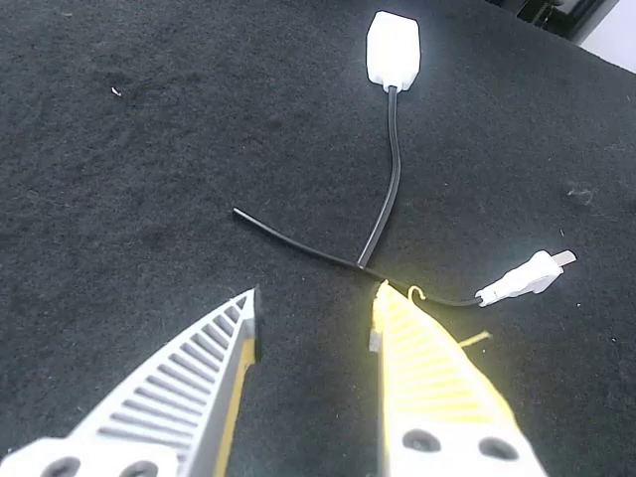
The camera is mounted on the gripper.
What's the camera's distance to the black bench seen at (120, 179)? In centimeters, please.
21

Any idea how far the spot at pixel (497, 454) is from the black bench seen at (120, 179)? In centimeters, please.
19

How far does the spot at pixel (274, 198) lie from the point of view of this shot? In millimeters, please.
229

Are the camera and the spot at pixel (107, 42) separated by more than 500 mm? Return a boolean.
False

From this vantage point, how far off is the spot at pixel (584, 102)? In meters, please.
0.34

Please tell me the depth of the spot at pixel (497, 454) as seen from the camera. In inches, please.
3

